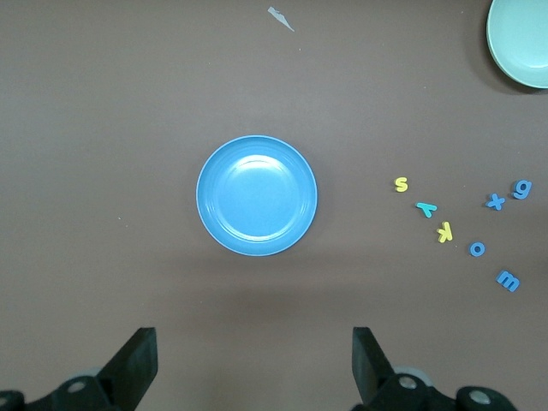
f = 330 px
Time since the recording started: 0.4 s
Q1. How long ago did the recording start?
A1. The recording started 0.4 seconds ago.

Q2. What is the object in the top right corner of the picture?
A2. It is a pale green dish, partly cut off by the edge of the picture.

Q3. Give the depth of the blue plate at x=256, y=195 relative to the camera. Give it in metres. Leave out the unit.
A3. 0.560

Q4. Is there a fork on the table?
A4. No, there isn't.

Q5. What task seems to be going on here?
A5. The robot may be about to pick up the small letters and put them on a dish, though nothing is being held yet.

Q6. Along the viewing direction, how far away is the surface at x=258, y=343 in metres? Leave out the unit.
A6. 0.592

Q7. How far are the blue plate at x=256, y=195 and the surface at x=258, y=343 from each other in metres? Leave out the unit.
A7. 0.266

